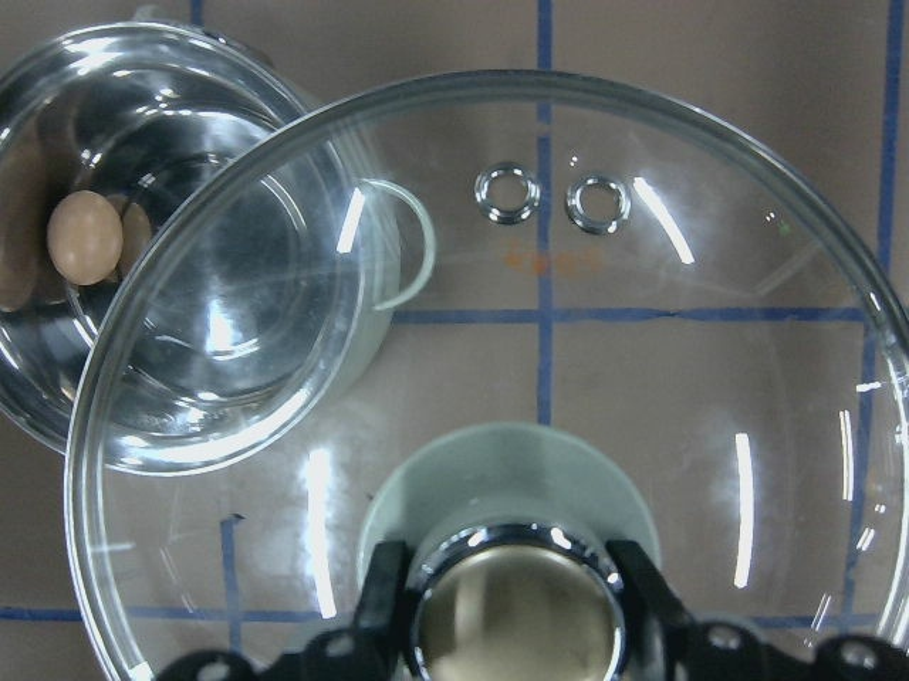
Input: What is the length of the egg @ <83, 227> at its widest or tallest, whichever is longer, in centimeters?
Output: 5.9 centimeters.
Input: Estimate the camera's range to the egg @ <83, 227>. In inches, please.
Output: 16.0 inches.
